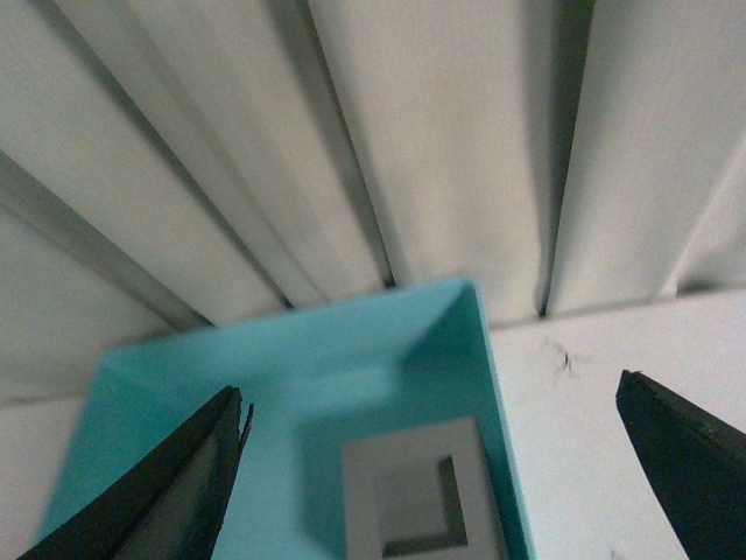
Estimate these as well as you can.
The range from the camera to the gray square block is 281 millimetres.
